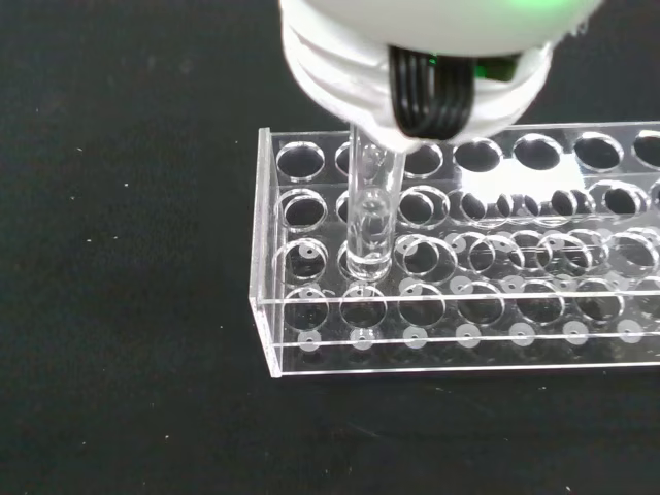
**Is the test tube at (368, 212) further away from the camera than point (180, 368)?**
No.

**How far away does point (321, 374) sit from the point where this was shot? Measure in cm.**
~28.0 cm.

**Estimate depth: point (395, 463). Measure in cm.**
~25.9 cm.

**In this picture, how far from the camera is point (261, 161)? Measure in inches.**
~9.8 in.

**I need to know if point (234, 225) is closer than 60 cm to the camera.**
Yes.

